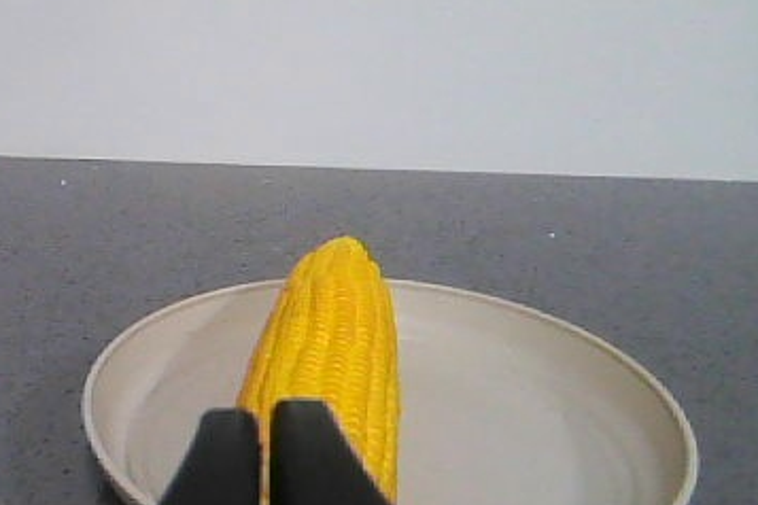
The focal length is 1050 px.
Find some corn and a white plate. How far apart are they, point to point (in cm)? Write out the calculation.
Corn: pixel (328, 344), depth ≈ 35.1 cm
White plate: pixel (548, 457), depth ≈ 35.5 cm
Difference across the image ≈ 8.3 cm
Depth difference = 35.5 - 35.1 = 0.4 cm
Distance = √(difference across the image² + depth difference²) = √(8.3² + 0.4²) = 8.3 cm
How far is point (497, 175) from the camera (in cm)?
68.6
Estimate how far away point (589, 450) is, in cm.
35.7
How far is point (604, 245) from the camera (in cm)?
56.8
